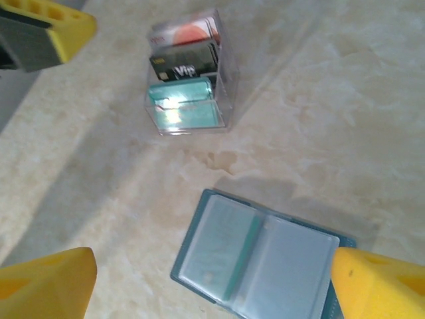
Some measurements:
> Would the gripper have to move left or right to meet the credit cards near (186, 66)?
Left
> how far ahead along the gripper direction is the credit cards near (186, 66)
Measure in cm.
27.3 centimeters
